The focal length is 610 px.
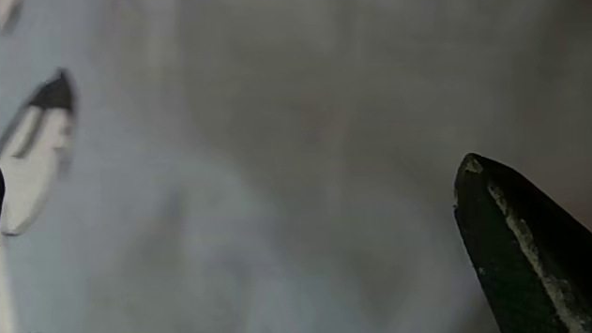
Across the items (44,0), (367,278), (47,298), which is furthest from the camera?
(44,0)

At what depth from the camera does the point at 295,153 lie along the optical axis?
0.547ft

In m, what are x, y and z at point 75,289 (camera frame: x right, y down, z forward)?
(-0.083, 0.046, 0.214)

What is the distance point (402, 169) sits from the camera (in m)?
0.162

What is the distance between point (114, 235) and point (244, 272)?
0.059 metres

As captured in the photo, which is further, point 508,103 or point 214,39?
point 214,39

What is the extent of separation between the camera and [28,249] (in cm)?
24.4

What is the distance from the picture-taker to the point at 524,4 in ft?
0.573

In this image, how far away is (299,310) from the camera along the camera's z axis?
15.5 cm

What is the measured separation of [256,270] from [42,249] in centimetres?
11.8

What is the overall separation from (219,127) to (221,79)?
0.65 inches

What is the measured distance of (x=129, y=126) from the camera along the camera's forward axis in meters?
0.195

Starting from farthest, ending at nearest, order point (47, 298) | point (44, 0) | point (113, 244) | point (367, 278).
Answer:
point (44, 0) > point (47, 298) > point (113, 244) > point (367, 278)

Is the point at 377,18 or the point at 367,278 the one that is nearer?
the point at 367,278

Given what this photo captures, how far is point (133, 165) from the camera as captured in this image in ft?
0.631

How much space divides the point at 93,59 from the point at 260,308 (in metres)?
0.114

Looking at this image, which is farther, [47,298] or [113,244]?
[47,298]

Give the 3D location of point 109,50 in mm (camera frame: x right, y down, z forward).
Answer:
(-67, -42, 209)

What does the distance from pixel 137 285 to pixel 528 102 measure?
0.125 metres

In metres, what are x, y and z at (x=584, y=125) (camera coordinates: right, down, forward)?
(0.070, -0.010, 0.164)

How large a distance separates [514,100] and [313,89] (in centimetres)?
5.1

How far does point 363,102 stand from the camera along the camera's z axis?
0.170 meters

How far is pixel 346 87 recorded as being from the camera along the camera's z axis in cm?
17.2
